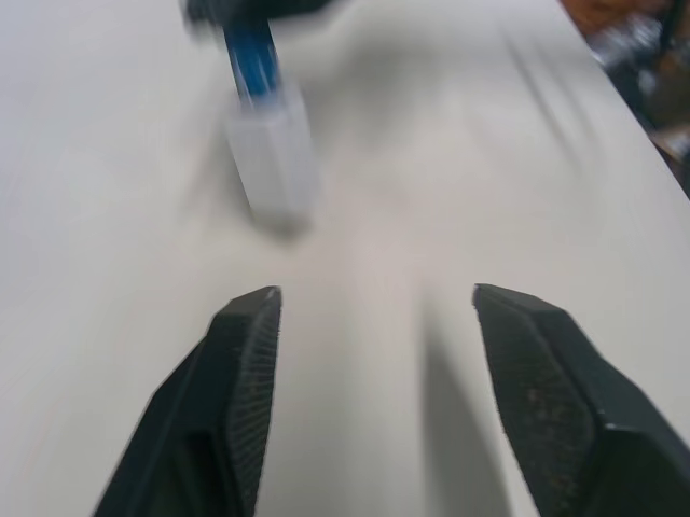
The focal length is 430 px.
Depth reading at pixel [563, 393]?
Answer:
65 millimetres
Quick sanity check: pixel [443, 483] more than 50 millimetres out from the camera? (Y/N)
Answer:
Y
Given pixel [237, 49] and pixel [578, 95], return the one farther from the camera.
Answer:
pixel [578, 95]
Is pixel [525, 109] nearer to the camera than pixel [515, 431], or the other way round?
Answer:
pixel [515, 431]
Range to pixel [199, 199]?
Answer:
156 millimetres
Please estimate how far pixel [443, 483] lies from pixel [525, 109].
Answer:
180 millimetres
Using depth, how far is pixel [237, 49] from pixel [515, 431]?
Answer:
119 millimetres
Pixel [199, 199] to pixel [563, 393], how far?
Answer:
133 millimetres
